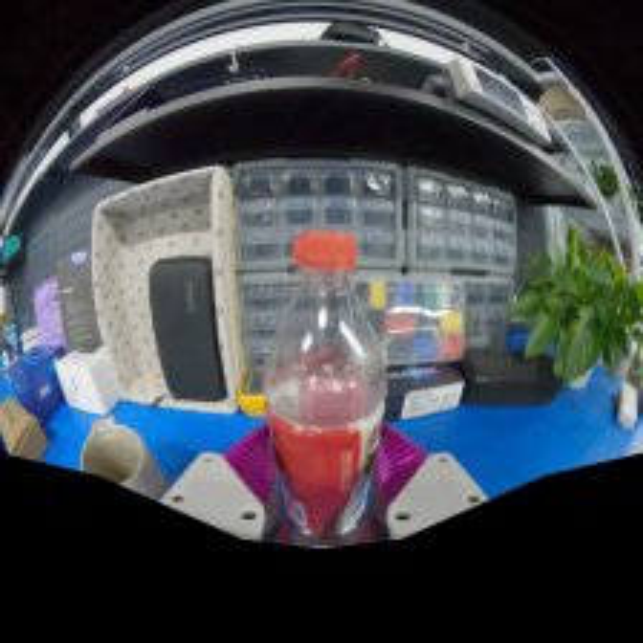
1. What's the z-distance of the surface at <302, 340> from the camera?
93 mm
2. Find a blue desk. Give the pixel, then the depth in millimeters. If it isn't there, say skip.
<503, 432>, 260 mm
3. Determine the distance from the surface at <282, 386> to the surface at <452, 162>.
585 mm
